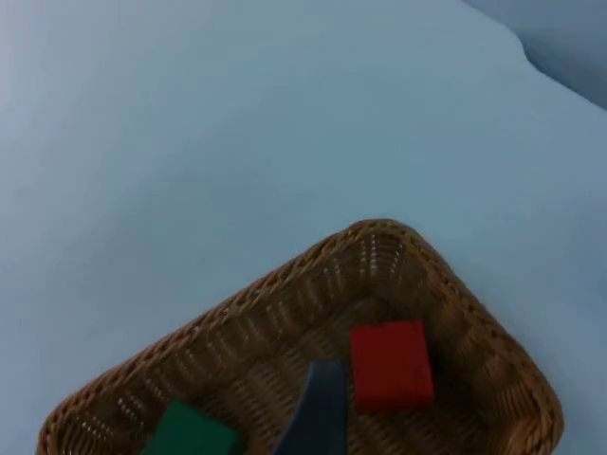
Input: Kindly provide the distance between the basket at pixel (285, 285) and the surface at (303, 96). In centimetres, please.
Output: 24.3 centimeters
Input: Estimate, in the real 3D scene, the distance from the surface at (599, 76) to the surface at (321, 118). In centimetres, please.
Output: 27.1 centimeters
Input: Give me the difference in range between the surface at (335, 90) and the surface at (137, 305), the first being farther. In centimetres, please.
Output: 10.3 centimeters
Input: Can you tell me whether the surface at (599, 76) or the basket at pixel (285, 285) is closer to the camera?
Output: The basket at pixel (285, 285)
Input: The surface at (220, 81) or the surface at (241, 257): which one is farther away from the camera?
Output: The surface at (220, 81)
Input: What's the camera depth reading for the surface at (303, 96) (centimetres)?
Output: 57.7 centimeters
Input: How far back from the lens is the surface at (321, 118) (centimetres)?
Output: 56.2 centimeters
